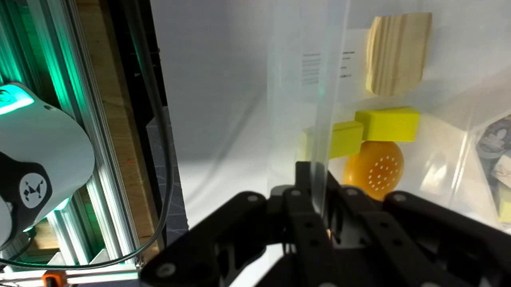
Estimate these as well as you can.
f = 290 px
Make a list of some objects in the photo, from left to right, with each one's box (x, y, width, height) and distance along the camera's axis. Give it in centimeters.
orange shaker: [343, 141, 61, 60], 25.4 cm
yellow block: [355, 107, 65, 35], 25.2 cm

